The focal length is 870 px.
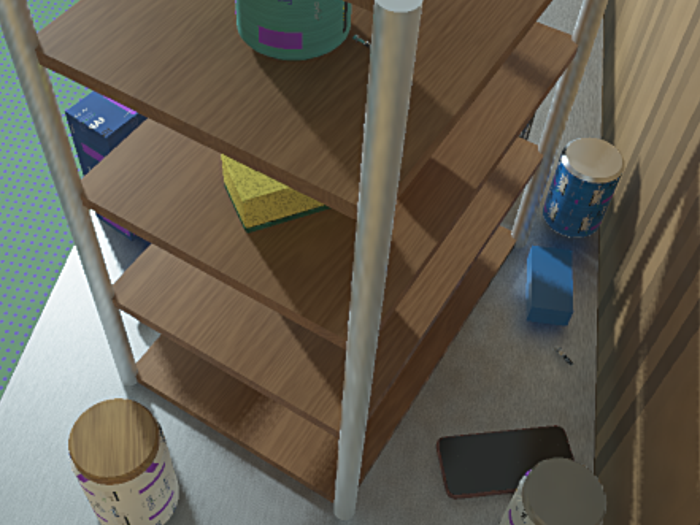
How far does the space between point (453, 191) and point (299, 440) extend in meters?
0.337

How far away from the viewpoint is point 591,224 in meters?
1.091

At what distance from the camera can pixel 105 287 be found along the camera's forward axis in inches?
31.90

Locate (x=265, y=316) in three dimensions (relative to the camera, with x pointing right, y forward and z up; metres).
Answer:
(-0.080, 0.824, -0.051)

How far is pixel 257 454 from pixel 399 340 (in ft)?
0.700

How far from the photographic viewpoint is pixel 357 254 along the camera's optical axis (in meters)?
0.533

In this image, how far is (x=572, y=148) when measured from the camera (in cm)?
105.4

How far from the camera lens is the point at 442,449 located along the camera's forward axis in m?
0.919

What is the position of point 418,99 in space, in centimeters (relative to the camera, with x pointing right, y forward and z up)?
(4.5, 57.4, 10.7)

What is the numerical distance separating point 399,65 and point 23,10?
292 millimetres

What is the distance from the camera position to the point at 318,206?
0.704 metres

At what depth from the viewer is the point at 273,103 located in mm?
566

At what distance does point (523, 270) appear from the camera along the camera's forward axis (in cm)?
107.8
